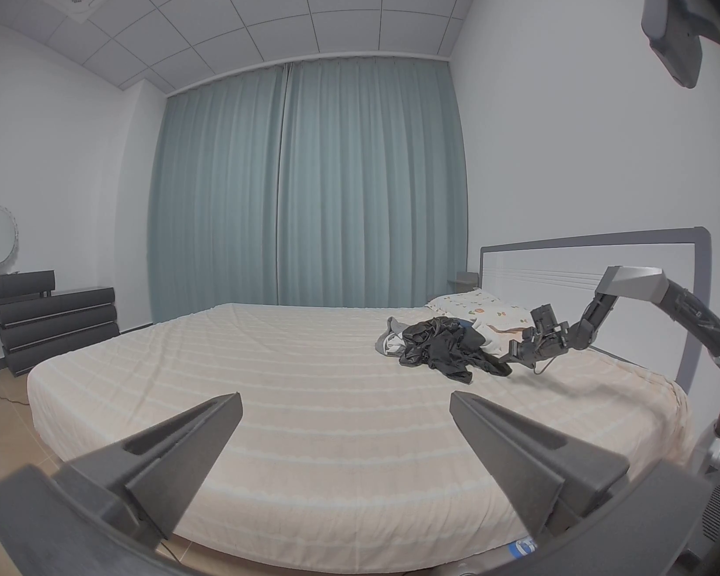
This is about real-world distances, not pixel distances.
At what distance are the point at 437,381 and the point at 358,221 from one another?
1573mm

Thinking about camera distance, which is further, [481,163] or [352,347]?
[481,163]

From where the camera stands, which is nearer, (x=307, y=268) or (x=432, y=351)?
(x=432, y=351)

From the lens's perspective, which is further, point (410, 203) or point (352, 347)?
point (410, 203)

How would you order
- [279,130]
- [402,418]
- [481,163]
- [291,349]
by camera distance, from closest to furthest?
[402,418]
[291,349]
[481,163]
[279,130]

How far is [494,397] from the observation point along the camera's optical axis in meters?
0.496

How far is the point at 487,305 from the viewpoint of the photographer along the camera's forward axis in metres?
1.194

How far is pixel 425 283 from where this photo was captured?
6.576 ft

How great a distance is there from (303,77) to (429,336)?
8.626ft

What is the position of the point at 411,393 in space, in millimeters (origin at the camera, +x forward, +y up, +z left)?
(547, -269, -135)

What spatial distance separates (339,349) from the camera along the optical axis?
2.754 feet

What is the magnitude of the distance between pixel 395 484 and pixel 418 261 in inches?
71.96

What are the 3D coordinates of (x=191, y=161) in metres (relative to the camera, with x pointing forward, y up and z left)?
(1.835, 1.354, 1.769)

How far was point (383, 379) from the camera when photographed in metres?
0.626

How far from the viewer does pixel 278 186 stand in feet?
6.155

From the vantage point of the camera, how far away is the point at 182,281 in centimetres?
198.6

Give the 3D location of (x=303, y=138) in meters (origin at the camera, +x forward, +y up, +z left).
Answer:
(1.825, 1.384, 0.503)

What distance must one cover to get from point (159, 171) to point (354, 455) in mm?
3173

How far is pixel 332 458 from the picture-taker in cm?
33.4

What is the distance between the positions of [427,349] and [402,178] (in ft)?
5.367

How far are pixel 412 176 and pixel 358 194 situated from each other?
0.507m

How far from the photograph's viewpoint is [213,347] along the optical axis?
0.764 metres

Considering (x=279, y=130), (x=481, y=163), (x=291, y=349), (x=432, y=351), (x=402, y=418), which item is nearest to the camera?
(x=402, y=418)
